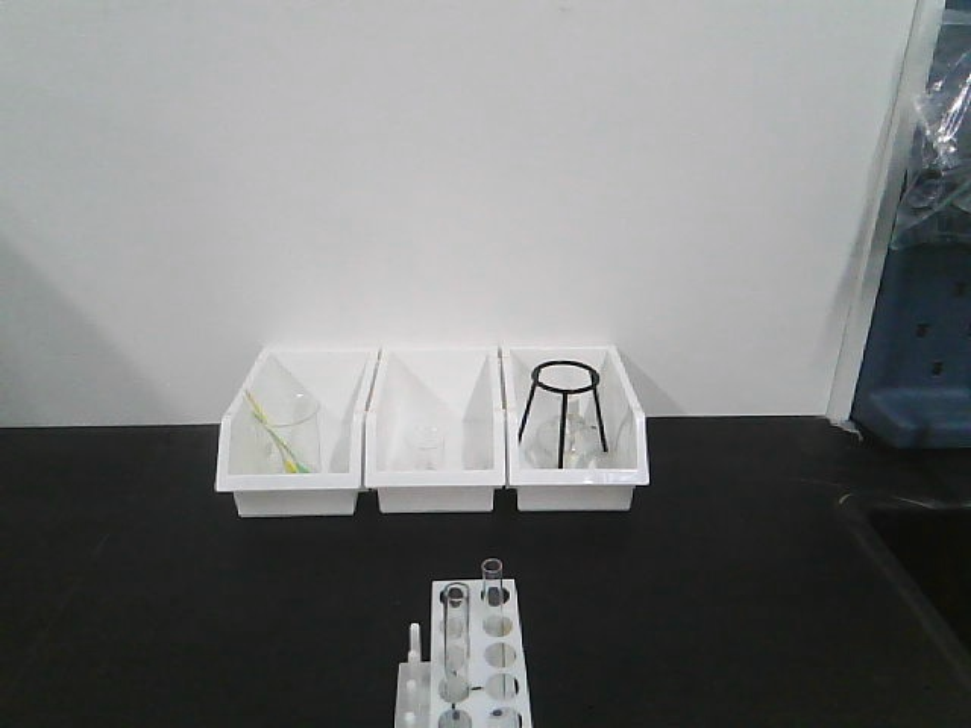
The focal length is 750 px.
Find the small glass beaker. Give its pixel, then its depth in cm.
(424, 445), 95.7 cm
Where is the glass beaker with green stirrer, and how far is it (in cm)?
(293, 422), 100.4 cm
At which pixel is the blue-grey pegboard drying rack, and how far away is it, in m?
(914, 387), 1.008 m
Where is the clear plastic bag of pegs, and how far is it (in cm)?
(935, 208), 84.5 cm
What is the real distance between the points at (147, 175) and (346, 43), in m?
0.292
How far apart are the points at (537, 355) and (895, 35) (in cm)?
55.7
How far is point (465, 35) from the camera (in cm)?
84.3
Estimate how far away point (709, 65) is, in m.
0.871
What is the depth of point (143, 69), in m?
0.849
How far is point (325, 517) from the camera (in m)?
0.844
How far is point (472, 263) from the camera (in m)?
0.956
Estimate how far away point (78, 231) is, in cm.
92.2
